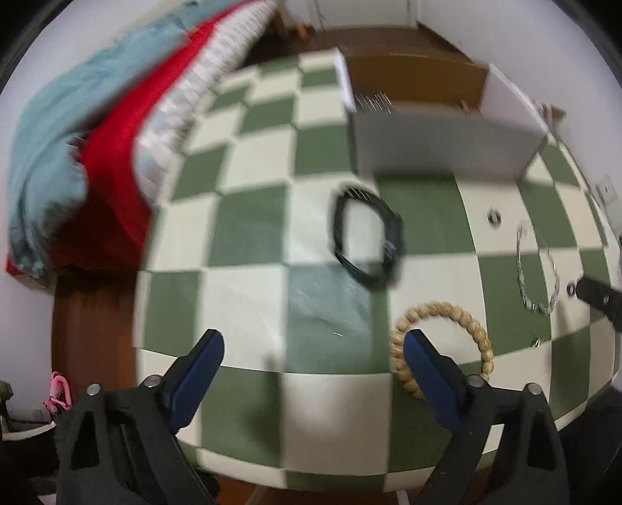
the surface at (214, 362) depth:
0.097 m
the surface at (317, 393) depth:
0.142 m
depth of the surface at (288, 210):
0.191 m
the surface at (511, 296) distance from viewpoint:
0.134 m
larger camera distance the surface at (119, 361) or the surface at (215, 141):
the surface at (119, 361)
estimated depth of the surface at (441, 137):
0.136 m
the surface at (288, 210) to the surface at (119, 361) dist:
0.967 m
